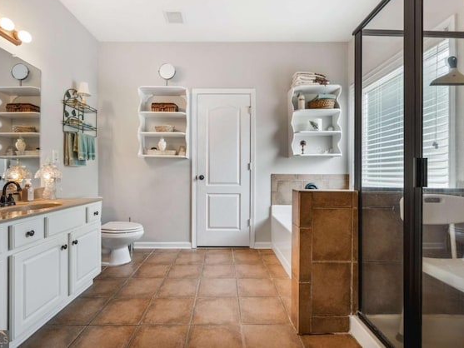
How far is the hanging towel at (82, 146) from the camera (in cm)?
280.3
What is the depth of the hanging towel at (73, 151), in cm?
267.2
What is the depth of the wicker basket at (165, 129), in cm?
317.4
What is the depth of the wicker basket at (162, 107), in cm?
314.6
